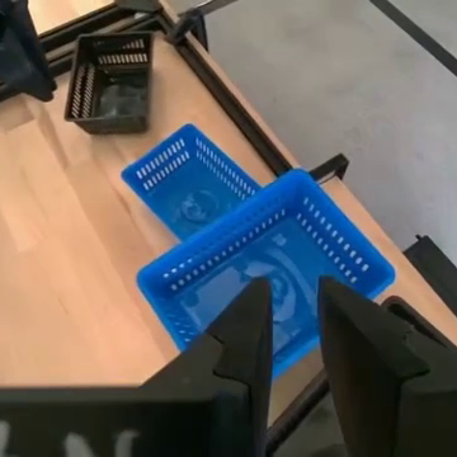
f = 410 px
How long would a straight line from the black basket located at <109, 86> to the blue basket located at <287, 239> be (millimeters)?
My estimate is 446 millimeters.
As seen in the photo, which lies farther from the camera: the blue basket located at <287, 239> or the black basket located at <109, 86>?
The black basket is more distant.
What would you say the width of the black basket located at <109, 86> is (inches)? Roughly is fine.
Around 4 inches, I'd say.
